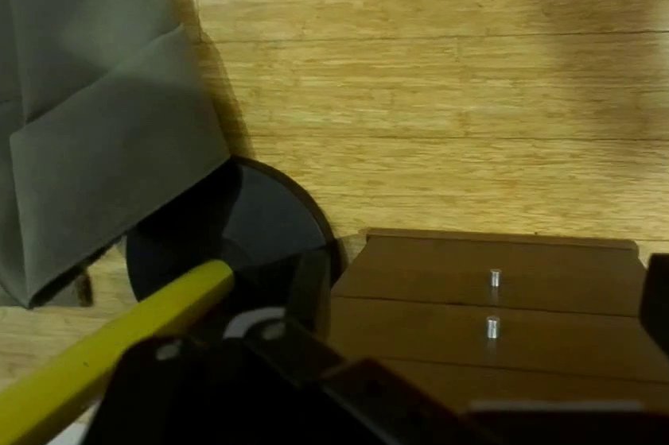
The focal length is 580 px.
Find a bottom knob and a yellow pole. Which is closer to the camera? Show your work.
Bottom knob: at (495, 277), depth ~ 63.9 cm
Yellow pole: at (75, 367), depth ~ 56.7 cm
Compare the depths: 56.7 < 63.9
Answer: yellow pole
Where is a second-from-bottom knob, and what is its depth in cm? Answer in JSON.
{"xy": [492, 327], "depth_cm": 52.1}
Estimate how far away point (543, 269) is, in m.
0.687
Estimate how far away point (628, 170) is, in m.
0.779
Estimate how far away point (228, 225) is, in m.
0.870
